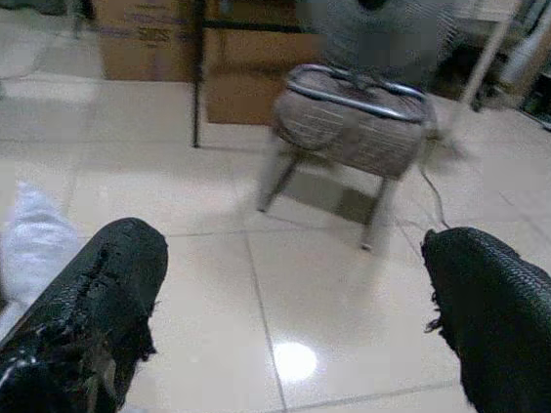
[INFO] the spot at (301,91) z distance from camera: 107 centimeters
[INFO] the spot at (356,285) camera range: 112 centimeters
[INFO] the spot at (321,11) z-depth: 103 centimeters
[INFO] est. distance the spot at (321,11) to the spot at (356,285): 74 centimeters
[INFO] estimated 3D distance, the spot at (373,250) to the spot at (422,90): 50 centimeters
